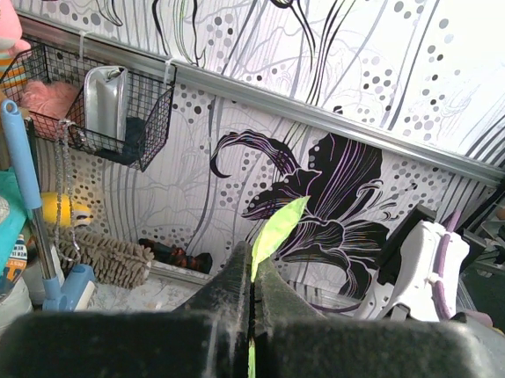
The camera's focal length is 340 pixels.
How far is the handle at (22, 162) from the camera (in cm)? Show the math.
Real span ≈ 15.4 cm
Endpoints: (6, 99), (34, 208)
Span in pixels = √((34 - 6)² + (208 - 99)²) = 113 px
Depth = focal length × real span / span in pixels = 340 × 15.4 / 113 = 46.3 cm
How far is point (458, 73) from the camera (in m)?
0.57
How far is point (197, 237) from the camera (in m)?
0.88
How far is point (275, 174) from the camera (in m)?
0.74
